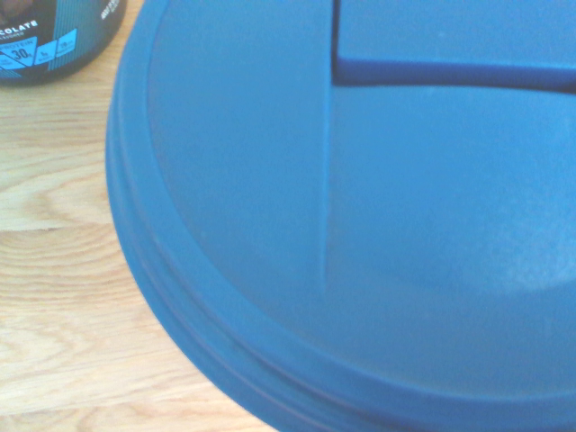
How far does point x=9, y=35 sit from point x=112, y=266, in millimeters? Digits only.

150

How far does point x=63, y=313 sit from point x=40, y=376, in millimeters? Digits only.

35

How far does point x=16, y=403 sit from point x=27, y=251, in millimeters? Digits only.

86

Say the depth of point x=112, y=266. Report lengths in millimeters. Digits only.

321

